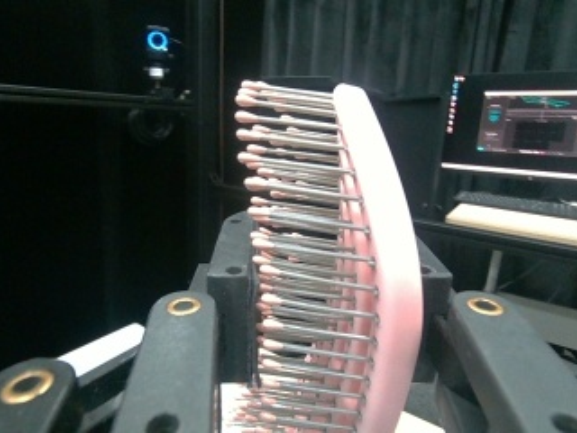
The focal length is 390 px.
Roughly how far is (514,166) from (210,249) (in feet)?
3.78

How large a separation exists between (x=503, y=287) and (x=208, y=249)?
4.180 feet

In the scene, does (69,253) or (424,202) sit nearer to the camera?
(69,253)

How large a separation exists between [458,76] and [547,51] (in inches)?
20.47

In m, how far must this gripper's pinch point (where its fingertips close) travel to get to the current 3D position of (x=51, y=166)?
1.22

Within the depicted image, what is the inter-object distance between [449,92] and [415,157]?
0.918ft

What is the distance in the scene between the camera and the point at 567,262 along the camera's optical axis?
908mm

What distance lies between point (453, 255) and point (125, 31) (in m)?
1.56

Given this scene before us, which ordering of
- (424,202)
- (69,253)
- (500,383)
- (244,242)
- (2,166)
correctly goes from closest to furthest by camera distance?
(500,383) → (244,242) → (2,166) → (69,253) → (424,202)

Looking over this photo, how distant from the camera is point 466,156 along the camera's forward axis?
147.5 centimetres

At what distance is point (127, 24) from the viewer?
1.20 m

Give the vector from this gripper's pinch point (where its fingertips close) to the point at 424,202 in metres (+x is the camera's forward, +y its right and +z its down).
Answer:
(1.455, 0.532, -0.060)

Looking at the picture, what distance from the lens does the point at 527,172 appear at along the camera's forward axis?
54.60 inches

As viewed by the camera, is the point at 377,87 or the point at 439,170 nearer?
the point at 439,170

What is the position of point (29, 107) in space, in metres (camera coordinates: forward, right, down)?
(1.026, -0.696, -0.293)

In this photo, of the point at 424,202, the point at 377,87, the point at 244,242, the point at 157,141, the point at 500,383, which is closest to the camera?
the point at 500,383

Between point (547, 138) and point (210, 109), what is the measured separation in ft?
3.81

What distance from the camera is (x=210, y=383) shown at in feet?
0.17

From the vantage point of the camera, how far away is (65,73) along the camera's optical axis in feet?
3.55

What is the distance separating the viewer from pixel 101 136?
122.1cm

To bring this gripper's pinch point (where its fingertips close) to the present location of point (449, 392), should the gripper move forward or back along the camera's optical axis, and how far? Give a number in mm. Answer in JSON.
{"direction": "back", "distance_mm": 39}

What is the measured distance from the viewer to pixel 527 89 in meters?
1.33

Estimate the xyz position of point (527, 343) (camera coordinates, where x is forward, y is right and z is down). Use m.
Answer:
(0.063, 0.038, 0.020)

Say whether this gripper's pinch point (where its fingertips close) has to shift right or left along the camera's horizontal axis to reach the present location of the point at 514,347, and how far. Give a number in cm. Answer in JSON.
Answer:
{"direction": "right", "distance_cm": 3.0}

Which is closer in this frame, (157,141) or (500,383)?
(500,383)

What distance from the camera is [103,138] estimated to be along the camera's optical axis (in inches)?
48.26

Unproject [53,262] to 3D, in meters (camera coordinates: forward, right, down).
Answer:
(1.168, -0.718, 0.141)
